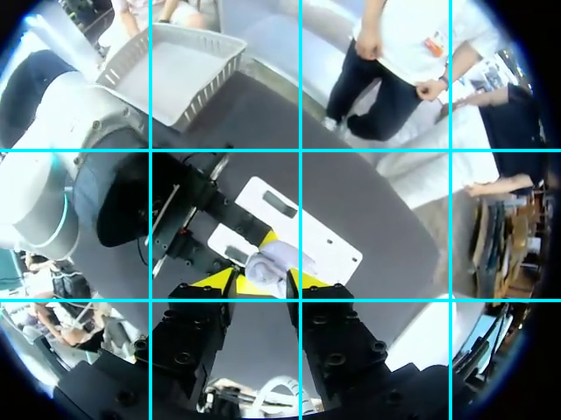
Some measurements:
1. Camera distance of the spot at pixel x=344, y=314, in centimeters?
6.7 cm
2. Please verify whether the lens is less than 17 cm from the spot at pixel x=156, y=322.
no
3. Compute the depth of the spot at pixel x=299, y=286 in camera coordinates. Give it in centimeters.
8.6 cm
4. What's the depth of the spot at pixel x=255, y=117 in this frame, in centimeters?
34.3 cm
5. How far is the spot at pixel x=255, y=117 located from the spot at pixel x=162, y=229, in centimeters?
29.9 cm
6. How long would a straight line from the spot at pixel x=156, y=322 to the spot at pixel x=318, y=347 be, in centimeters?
45.2 cm
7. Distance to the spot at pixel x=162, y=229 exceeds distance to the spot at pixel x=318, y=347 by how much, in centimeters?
7.0 cm
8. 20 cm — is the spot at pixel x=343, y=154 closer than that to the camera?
no
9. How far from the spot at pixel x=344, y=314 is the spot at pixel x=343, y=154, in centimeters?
35.8 cm
